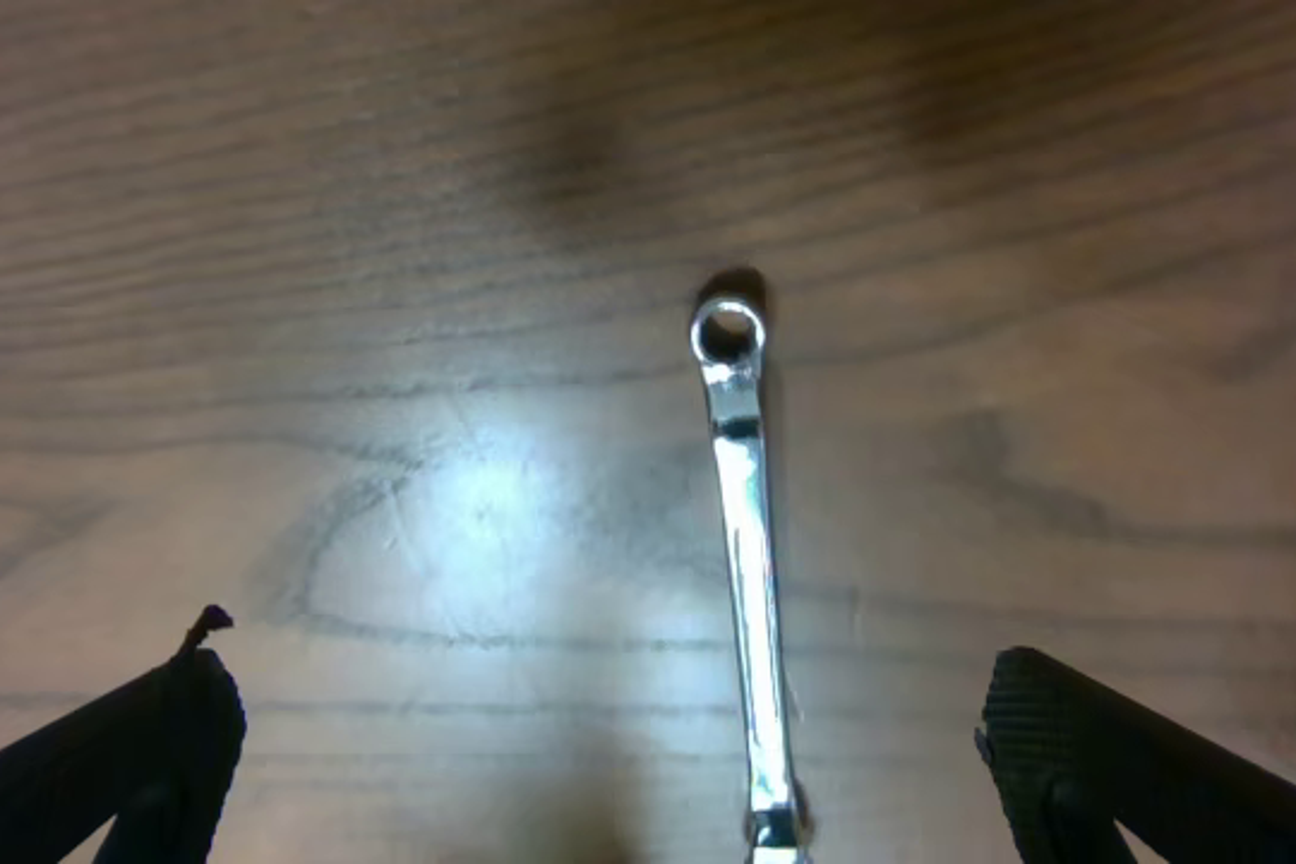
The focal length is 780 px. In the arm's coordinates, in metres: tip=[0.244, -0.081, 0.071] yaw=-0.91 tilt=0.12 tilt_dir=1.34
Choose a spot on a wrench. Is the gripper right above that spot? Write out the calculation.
Wrench: at (726, 320)
Where the gripper would land: (636, 455)
Gap right in the image ~ 0.019 m
Gap up in the image ~ 0.032 m
Image right, in the arm's axes = (cos(yaw), sin(yaw)) = (cos(-0.91), sin(-0.91)) = (0.614, -0.790)
Image up, in the arm's axes = (-sin(yaw), cos(yaw)) = (0.790, 0.614)
Move = gap right * image right + gap up * image up = 0.019 * (0.614, -0.790) + 0.032 * (0.790, 0.614) = (0.037, 0.005) m
Goal = tip + move = (0.244, -0.081) + (0.037, 0.005) = (0.281, -0.076) m
Distance to move = sqrt(0.037**2 + 0.005**2) = 0.037 m
Lined up (within 0.02 m)? 0.037 >= 0.02, so no
